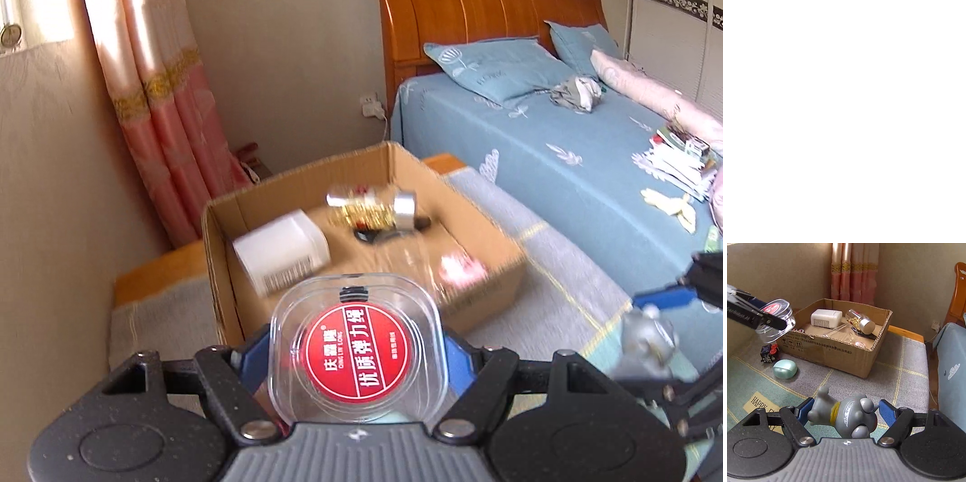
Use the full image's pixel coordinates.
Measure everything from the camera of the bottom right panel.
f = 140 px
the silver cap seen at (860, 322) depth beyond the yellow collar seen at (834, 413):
23cm
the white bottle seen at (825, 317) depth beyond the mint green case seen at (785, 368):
11cm
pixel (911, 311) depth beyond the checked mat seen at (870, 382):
92cm
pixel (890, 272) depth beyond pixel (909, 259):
16cm
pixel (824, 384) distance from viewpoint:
27cm
